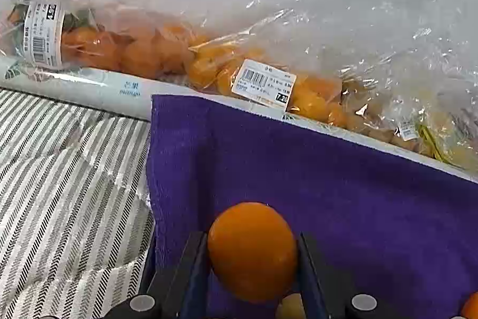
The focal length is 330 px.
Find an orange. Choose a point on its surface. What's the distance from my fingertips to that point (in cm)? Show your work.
Where the fingertips would meet: at (251, 242), depth ~ 13.1 cm
Orange: at (252, 250), depth ~ 10.2 cm
Ahead = object depth - fingertip depth = 10.2 - 13.1 = -2.9 cm
Right of the fingertips ~ 0.1 cm
Down from the fingertips ~ -0.5 cm
Distance = sqrt(ahead**2 + right**2 + down**2) = sqrt((-2.9)**2 + 0.1**2 + (-0.5)**2) = 2.9 cm
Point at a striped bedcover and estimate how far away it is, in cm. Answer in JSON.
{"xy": [7, 210], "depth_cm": 15.9}
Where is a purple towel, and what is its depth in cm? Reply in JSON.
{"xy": [420, 236], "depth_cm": 24.3}
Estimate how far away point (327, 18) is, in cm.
30.6
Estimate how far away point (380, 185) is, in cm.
26.3
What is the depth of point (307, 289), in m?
0.091
